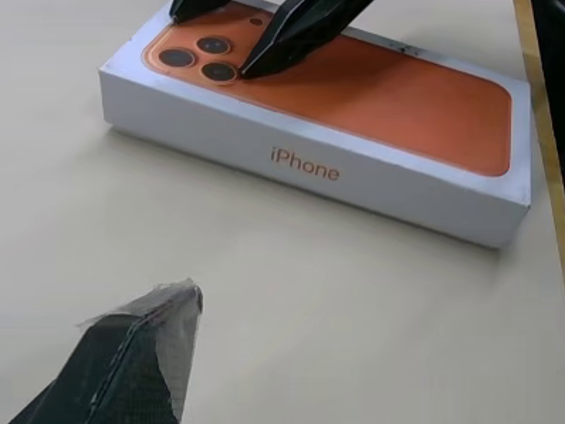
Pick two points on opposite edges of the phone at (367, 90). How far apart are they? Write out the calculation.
True span ≈ 15.4 cm
Edge pixels: (166, 28), (510, 134)
Apparent span = √((510 − 166)² + (134 − 28)²) = 360 px
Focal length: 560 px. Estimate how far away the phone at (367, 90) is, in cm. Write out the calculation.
Distance from the camera = focal length × true span / apparent span = 560 × 15.4 / 360 = 24.0 cm
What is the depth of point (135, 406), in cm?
7.1
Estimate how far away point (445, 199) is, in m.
0.22
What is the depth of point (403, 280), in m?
0.21
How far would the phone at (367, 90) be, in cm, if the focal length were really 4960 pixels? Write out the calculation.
Distance from the camera = focal length × true span / apparent span = 4960 × 15.4 / 360 = 212.2 cm
